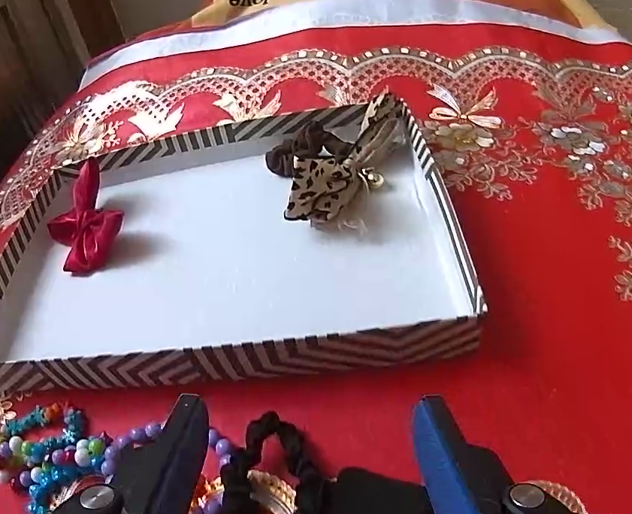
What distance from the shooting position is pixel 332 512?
0.553ft

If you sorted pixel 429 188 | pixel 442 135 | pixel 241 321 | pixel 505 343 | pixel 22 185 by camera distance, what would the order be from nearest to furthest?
pixel 505 343, pixel 241 321, pixel 429 188, pixel 442 135, pixel 22 185

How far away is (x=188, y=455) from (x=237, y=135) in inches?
13.24

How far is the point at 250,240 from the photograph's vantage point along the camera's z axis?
0.325 meters

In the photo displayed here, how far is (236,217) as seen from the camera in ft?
1.135

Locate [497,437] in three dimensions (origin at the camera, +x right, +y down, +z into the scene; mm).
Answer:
(90, 87, 202)

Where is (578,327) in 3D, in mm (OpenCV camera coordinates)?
(152, 38, 236)

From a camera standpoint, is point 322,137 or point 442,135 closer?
point 322,137

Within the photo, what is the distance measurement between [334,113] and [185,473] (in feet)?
1.104

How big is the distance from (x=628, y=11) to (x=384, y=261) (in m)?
0.821

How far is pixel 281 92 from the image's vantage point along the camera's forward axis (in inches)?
17.89

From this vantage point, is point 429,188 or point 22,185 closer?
point 429,188

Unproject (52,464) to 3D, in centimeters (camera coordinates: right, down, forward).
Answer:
(-15.1, 11.7, 21.5)

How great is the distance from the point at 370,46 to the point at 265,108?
0.132 metres

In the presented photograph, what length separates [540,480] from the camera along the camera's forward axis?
0.597 ft

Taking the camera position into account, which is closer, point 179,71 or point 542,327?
point 542,327

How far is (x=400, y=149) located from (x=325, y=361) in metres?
0.212

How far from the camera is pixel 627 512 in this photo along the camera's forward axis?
0.159 meters

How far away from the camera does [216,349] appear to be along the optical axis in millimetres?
219

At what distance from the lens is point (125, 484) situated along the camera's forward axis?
7.4 cm

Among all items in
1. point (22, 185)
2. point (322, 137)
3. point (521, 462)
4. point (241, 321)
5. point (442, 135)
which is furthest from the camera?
point (22, 185)

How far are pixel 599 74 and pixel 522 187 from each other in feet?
0.759

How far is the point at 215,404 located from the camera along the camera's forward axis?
0.239 metres
